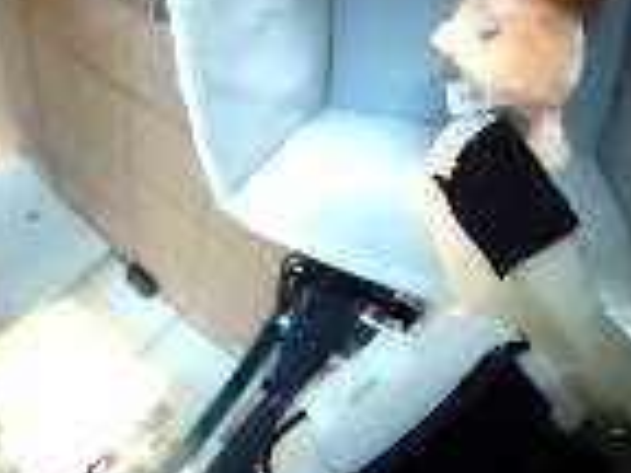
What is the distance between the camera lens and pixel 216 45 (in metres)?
0.128

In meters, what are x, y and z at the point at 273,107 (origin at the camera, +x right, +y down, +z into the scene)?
(-0.023, -0.075, 0.183)

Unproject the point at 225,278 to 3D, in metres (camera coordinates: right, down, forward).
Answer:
(-0.563, 0.284, 2.142)

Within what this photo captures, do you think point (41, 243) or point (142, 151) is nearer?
point (142, 151)

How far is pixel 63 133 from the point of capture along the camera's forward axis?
2.058 meters

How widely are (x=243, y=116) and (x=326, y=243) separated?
0.254ft

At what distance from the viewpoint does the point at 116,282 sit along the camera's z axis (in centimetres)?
286.6

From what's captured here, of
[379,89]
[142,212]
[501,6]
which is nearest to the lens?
[501,6]

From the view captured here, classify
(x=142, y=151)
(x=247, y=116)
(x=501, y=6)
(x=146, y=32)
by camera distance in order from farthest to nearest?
(x=142, y=151)
(x=146, y=32)
(x=247, y=116)
(x=501, y=6)

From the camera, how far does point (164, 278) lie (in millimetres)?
2652

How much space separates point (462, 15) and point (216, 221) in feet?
5.803

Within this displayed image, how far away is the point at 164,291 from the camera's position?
282.0 cm

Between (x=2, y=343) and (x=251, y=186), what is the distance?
11.143ft

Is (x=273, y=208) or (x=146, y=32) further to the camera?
(x=146, y=32)

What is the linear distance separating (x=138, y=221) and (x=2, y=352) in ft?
5.877

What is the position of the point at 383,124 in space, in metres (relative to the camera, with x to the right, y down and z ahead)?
(0.051, -0.078, 0.233)

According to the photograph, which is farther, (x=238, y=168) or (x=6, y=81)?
(x=6, y=81)

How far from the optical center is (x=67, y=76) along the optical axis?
5.229ft

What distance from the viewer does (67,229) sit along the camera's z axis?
2.819 m

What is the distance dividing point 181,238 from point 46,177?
2.148m

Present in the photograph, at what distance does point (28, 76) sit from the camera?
1816mm

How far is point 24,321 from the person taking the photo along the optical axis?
7.469ft

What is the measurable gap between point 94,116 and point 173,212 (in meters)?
0.823
